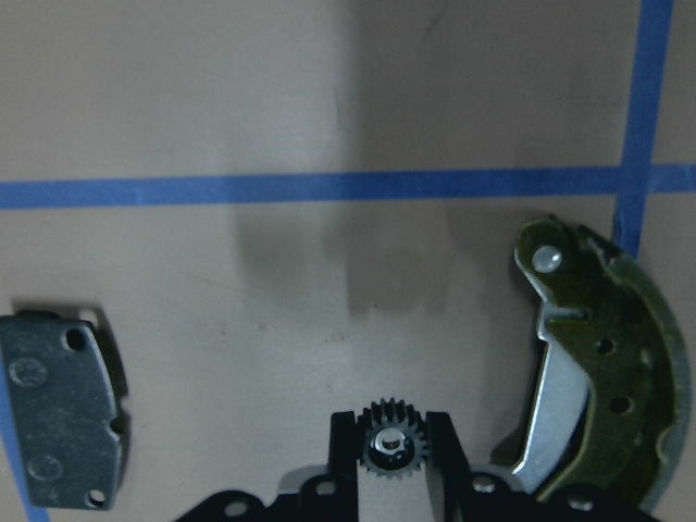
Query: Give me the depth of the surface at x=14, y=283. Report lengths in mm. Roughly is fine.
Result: 184
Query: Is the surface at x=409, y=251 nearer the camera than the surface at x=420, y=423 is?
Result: no
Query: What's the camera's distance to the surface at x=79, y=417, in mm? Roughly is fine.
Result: 192
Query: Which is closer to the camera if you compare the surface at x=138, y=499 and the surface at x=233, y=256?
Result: surface at x=233, y=256
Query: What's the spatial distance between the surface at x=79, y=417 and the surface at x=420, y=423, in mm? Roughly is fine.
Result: 131
